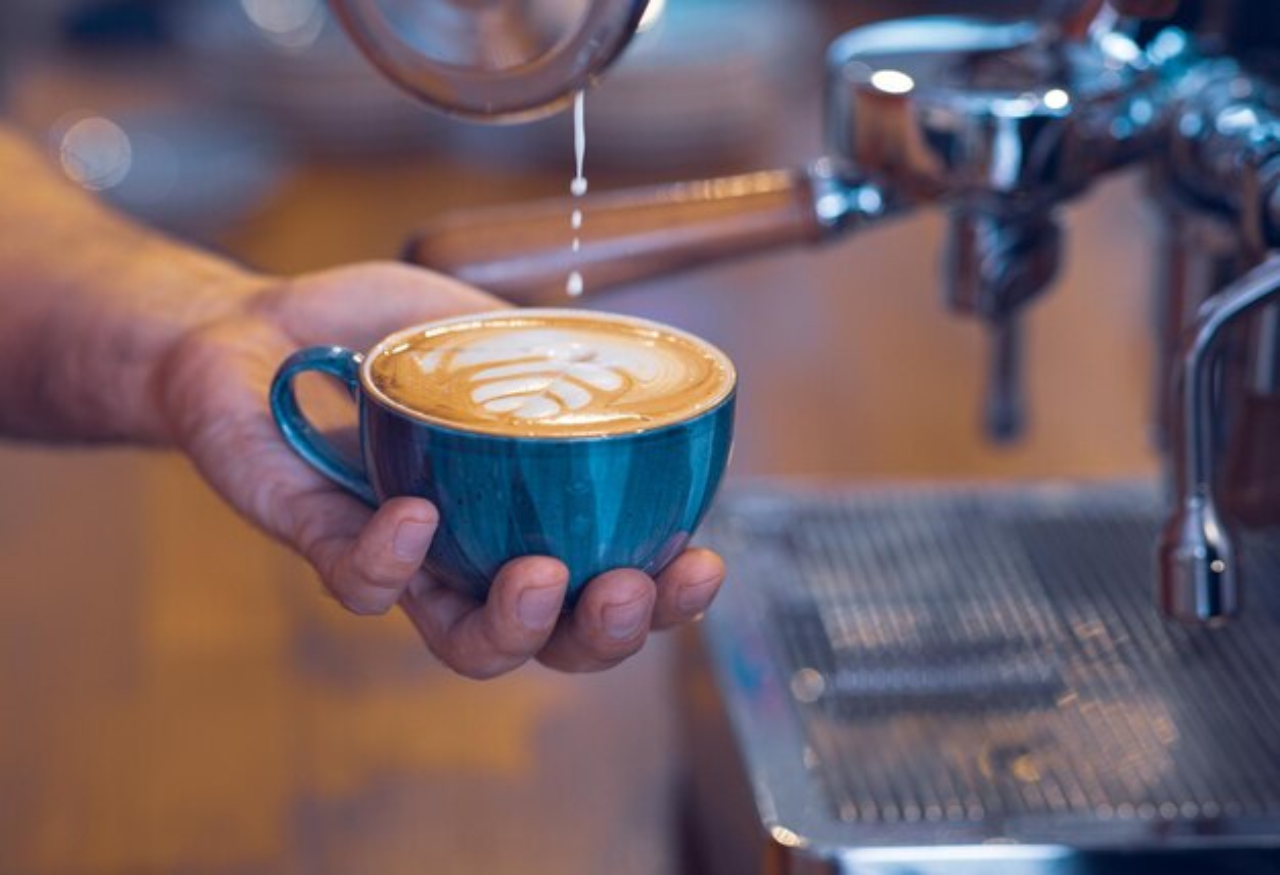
[request] How long is the blue ceramic cup?
[reply] It comes to about 10.9 cm.
[request] What depth would a depth sensor at the camera report for the blue ceramic cup?
[reply] 73.6 cm.
